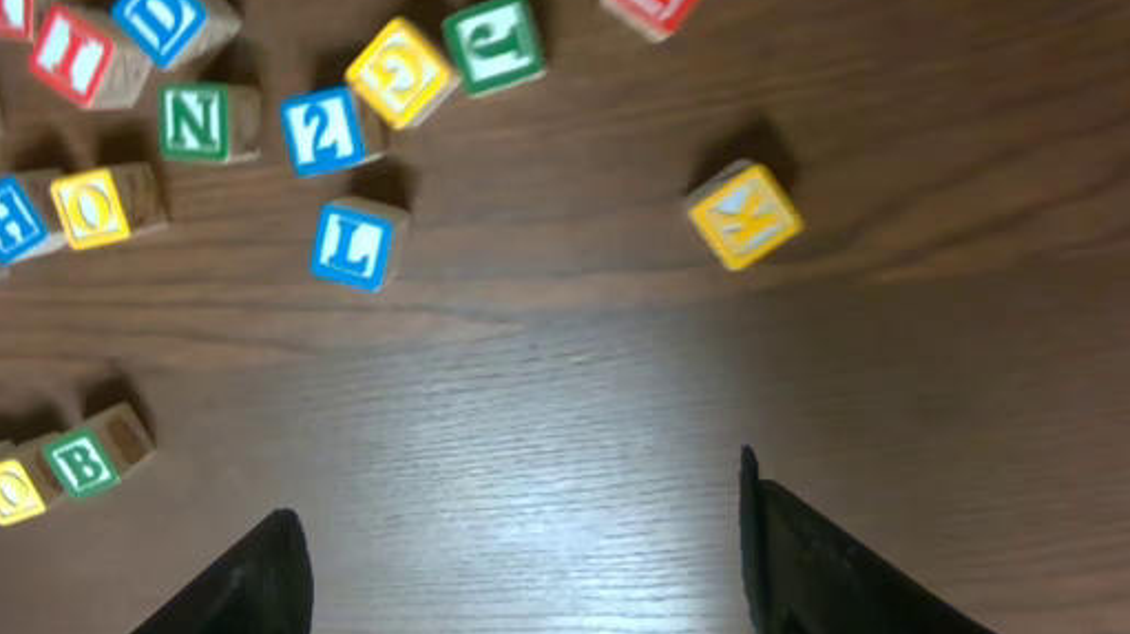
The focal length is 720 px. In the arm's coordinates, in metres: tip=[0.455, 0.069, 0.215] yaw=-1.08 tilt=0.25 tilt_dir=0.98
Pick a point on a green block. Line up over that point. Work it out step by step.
Green block: at (80, 462)
Where the gripper would land: (569, 264)
Offset right in the picture ≈ -0.226 m
Offset up in the picture ≈ -0.096 m
Picture right, in the arm's axes = (cos(yaw), sin(yaw)) = (cos(-1.08), sin(-1.08)) = (0.471, -0.882)
Picture up, in the arm's axes = (-sin(yaw), cos(yaw)) = (0.882, 0.471)
Move = offset right × picture right + offset up × picture up = -0.226 × (0.471, -0.882) + (-0.096) × (0.882, 0.471) = (-0.191, 0.154) m
Goal = tip + move = (0.455, 0.069) + (-0.191, 0.154) = (0.264, 0.223) m
Distance to move = √((-0.191)² + 0.154²) = 0.245 m
Lined up to begin with (within 0.02 m)? 0.245 ≥ 0.02, so no
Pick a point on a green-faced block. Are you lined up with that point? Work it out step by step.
Green-faced block: at (494, 40)
Where the gripper would land: (569, 264)
Offset right in the picture ≈ -0.028 m
Offset up in the picture ≈ 0.089 m
Picture right, in the arm's axes = (cos(yaw), sin(yaw)) = (cos(-1.08), sin(-1.08)) = (0.471, -0.882)
Picture up, in the arm's axes = (-sin(yaw), cos(yaw)) = (0.882, 0.471)
Move = offset right × picture right + offset up × picture up = -0.028 × (0.471, -0.882) + 0.089 × (0.882, 0.471) = (0.065, 0.067) m
Goal = tip + move = (0.455, 0.069) + (0.065, 0.067) = (0.520, 0.136) m
Distance to move = √(0.065² + 0.067²) = 0.093 m
Lined up (within 0.02 m)? 0.093 ≥ 0.02, so no
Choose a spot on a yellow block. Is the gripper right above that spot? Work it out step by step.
Yellow block: at (401, 76)
Where the gripper would land: (569, 264)
Offset right in the picture ≈ -0.063 m
Offset up in the picture ≈ 0.077 m
Picture right, in the arm's axes = (cos(yaw), sin(yaw)) = (cos(-1.08), sin(-1.08)) = (0.471, -0.882)
Picture up, in the arm's axes = (-sin(yaw), cos(yaw)) = (0.882, 0.471)
Move = offset right × picture right + offset up × picture up = -0.063 × (0.471, -0.882) + 0.077 × (0.882, 0.471) = (0.038, 0.092) m
Goal = tip + move = (0.455, 0.069) + (0.038, 0.092) = (0.493, 0.161) m
Distance to move = √(0.038² + 0.092²) = 0.100 m
Lined up (within 0.02 m)? 0.100 ≥ 0.02, so no
